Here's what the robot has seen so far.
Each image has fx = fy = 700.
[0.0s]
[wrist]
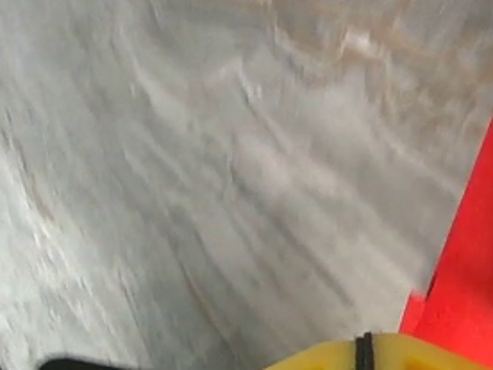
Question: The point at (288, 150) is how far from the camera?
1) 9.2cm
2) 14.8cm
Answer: 2) 14.8cm

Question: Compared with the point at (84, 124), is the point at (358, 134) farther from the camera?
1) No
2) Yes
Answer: 1) No

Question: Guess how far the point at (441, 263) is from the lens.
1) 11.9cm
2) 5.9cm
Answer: 1) 11.9cm

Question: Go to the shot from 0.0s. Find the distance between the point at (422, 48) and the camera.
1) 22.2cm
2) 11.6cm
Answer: 2) 11.6cm

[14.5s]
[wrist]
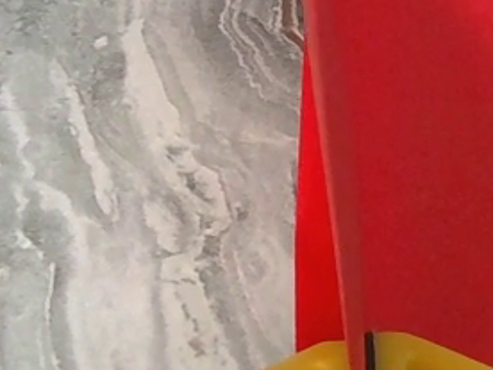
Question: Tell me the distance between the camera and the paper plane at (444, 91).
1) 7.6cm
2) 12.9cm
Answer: 2) 12.9cm

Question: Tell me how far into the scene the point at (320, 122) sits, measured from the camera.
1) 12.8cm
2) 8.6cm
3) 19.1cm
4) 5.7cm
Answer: 1) 12.8cm

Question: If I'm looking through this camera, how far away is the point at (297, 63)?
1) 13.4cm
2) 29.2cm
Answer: 1) 13.4cm

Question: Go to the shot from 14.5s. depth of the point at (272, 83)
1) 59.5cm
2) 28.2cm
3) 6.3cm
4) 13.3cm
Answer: 4) 13.3cm

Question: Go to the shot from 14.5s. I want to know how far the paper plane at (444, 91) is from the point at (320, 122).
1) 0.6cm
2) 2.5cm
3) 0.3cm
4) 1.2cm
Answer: 2) 2.5cm

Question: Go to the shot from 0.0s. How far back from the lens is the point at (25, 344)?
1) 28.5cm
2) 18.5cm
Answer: 1) 28.5cm

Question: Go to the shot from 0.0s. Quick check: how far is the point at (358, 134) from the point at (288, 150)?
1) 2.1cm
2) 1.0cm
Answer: 1) 2.1cm

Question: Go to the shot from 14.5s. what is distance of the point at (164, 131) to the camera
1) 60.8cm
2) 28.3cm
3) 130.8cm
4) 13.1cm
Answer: 4) 13.1cm

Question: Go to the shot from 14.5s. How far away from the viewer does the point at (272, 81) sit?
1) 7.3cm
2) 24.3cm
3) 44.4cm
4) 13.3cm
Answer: 4) 13.3cm

